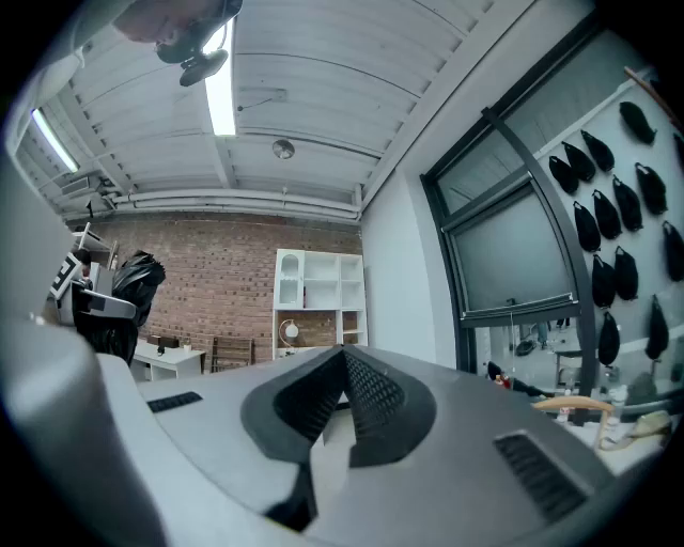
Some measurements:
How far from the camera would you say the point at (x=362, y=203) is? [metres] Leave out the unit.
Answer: 1.99
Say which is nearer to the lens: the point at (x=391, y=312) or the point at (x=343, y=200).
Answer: point at (x=391, y=312)
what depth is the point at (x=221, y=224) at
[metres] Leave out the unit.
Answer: 1.70
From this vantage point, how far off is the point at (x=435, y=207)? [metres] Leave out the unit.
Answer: 1.27
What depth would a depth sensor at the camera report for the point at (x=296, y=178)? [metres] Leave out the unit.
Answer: 1.76
